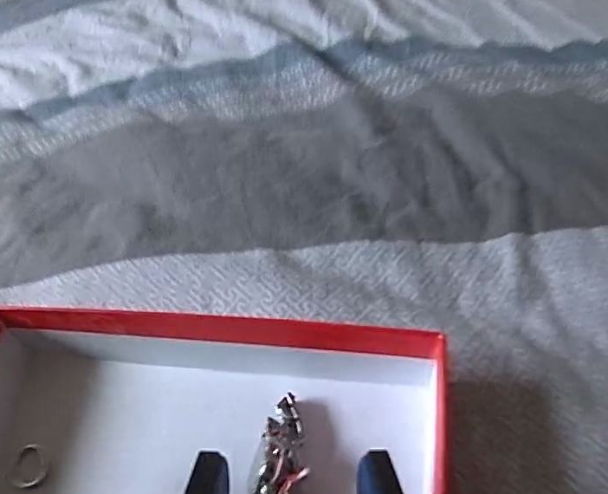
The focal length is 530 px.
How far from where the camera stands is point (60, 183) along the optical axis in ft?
1.14

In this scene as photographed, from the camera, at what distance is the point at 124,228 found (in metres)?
0.30

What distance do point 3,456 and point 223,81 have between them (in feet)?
1.08

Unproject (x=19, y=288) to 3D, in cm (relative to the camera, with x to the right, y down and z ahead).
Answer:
(-16.5, 1.9, 27.9)

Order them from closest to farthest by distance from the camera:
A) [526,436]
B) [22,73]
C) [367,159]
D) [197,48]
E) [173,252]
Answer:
[526,436] → [173,252] → [367,159] → [197,48] → [22,73]

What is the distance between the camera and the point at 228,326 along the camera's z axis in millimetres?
199

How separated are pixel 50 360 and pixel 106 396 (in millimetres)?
40

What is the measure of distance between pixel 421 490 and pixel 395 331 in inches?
2.32

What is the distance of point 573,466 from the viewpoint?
17.2 cm

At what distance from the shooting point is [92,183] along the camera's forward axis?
1.120 ft

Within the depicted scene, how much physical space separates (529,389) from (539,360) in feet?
0.05

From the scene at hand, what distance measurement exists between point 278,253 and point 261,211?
0.04m

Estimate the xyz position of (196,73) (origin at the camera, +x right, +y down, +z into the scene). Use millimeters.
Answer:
(-93, -156, 448)

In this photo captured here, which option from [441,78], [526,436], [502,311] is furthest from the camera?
[441,78]

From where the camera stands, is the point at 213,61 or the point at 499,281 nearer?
the point at 499,281

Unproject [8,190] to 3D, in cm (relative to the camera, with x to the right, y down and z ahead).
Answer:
(-22.1, -5.0, 35.7)

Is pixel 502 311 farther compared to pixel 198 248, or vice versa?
pixel 198 248

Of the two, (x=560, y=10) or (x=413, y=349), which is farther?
(x=560, y=10)

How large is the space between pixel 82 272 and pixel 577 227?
10.61 inches

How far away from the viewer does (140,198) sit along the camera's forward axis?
0.32m

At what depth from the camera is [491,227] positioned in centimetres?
26.6

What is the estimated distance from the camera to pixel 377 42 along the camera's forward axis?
0.45m

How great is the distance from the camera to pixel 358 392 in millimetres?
206
